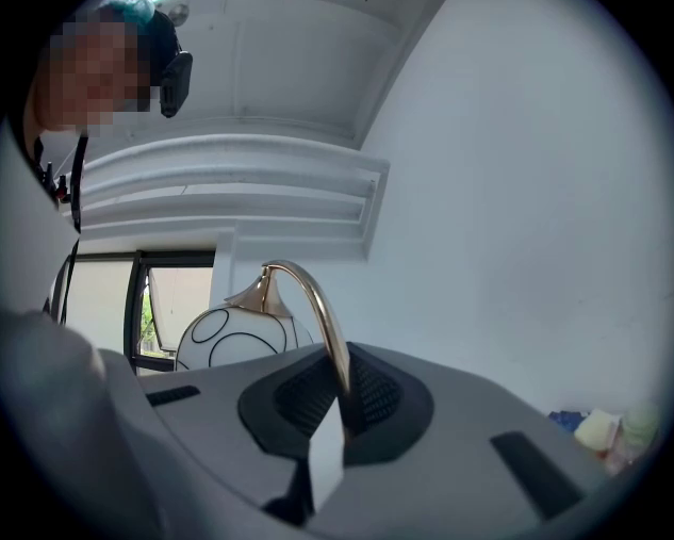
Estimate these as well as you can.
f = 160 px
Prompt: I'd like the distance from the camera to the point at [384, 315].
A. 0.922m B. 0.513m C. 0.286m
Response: A.

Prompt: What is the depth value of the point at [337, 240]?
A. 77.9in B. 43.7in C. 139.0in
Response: B.

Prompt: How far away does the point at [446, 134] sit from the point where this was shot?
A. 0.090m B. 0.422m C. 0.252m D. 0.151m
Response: B.

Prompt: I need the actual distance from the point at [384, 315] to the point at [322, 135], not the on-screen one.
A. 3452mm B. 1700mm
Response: B.

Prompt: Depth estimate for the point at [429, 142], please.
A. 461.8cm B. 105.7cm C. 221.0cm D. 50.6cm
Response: D.

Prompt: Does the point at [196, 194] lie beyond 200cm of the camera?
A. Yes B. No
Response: B.

